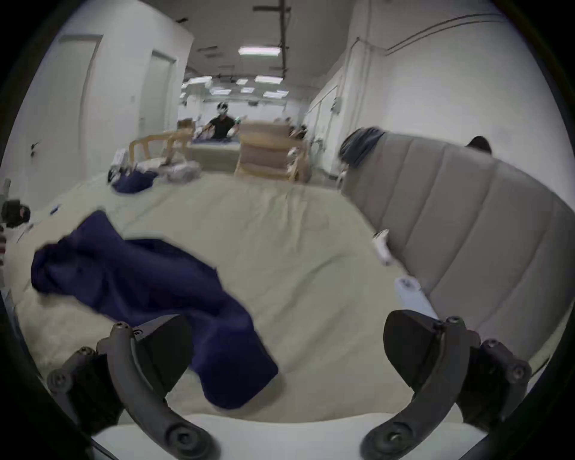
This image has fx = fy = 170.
Q: I'm trying to figure out if the spot at column 193, row 102 or the spot at column 200, row 233 is closer to the camera. Which?
A: the spot at column 200, row 233
Q: In this picture, how far from the camera is the spot at column 396, row 147 in inches?
A: 18.9 in
Q: Guess how far the spot at column 399, row 270 is from the lens. (in inches)
A: 16.0 in
Q: Estimate the distance between the camera and the spot at column 263, row 141. (in inches)
A: 43.0 in
